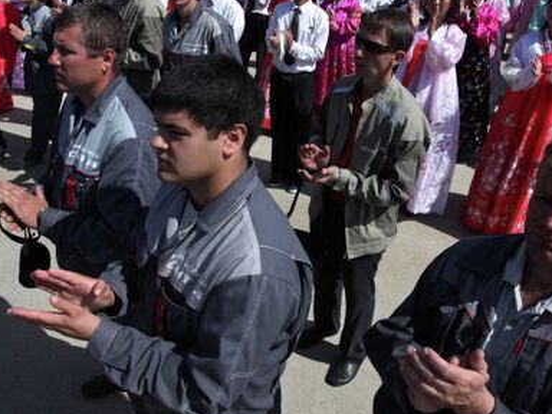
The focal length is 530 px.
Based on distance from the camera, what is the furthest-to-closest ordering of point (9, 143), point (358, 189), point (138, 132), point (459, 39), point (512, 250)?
1. point (9, 143)
2. point (459, 39)
3. point (358, 189)
4. point (138, 132)
5. point (512, 250)

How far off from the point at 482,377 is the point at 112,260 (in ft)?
4.79

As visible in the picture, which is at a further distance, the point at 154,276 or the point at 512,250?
the point at 154,276

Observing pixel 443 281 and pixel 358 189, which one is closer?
pixel 443 281

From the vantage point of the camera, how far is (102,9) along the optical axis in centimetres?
219

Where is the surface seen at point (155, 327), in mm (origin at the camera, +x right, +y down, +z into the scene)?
(-403, 396, 1777)

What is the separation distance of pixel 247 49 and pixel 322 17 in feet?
10.5

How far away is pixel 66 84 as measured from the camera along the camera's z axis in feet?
7.08

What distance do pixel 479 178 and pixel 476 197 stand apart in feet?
0.53

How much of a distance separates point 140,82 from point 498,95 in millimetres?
4676

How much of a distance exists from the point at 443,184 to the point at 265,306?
3.66m

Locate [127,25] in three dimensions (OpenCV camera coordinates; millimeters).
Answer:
(-1281, -1565, 4422)

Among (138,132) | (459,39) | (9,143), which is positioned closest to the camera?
(138,132)

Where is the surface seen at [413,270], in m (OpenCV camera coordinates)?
(1.03, 0.47, 4.10)

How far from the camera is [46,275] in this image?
1.54 metres

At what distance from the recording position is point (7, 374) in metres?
2.99

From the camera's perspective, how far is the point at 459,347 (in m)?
1.45

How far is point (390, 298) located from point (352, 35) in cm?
306

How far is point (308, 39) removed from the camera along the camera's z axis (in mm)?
4929

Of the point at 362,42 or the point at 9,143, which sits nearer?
the point at 362,42

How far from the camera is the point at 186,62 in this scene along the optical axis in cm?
157

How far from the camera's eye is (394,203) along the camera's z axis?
2624mm

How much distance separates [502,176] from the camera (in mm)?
4418
